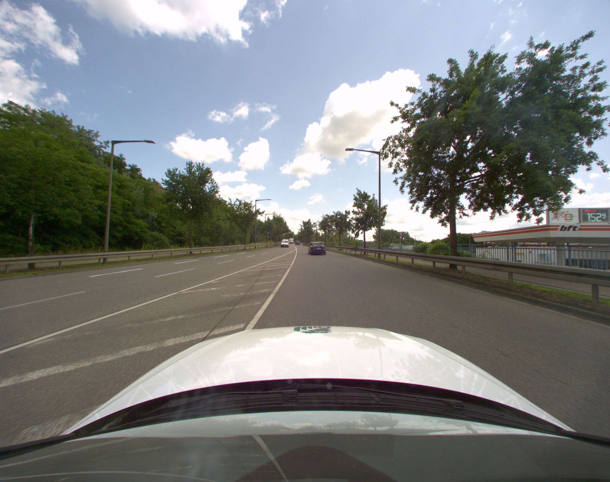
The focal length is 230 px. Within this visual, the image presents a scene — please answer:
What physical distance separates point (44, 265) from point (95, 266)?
3.66 m

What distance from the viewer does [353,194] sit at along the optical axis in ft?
75.6

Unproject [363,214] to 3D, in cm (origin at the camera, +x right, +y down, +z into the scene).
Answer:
(531, -246, 2238)

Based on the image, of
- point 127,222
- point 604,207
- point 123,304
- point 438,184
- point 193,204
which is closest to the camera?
point 123,304

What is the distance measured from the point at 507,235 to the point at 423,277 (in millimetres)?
15262

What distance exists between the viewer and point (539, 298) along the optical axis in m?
5.37

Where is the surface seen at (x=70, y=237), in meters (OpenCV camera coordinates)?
(-20.34, -0.15, 19.41)

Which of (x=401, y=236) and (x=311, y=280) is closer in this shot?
(x=311, y=280)

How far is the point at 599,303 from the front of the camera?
15.5ft

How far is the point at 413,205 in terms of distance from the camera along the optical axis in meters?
12.6

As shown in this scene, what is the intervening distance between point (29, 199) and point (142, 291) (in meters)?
10.3

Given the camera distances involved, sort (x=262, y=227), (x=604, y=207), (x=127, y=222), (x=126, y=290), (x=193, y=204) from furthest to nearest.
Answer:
(x=262, y=227), (x=127, y=222), (x=193, y=204), (x=604, y=207), (x=126, y=290)

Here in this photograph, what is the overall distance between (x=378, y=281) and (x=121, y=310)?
782cm

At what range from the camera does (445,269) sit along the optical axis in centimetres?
977

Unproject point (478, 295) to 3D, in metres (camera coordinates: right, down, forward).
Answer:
(4.71, 1.52, 6.34)

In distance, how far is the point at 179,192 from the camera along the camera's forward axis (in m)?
22.9

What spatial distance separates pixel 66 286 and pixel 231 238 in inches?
1354

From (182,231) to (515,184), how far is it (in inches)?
1442

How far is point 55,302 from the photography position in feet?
20.2

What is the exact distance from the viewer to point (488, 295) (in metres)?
6.21

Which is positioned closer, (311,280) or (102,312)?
(102,312)

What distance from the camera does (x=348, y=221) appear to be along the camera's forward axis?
34.9 meters

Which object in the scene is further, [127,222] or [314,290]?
[127,222]
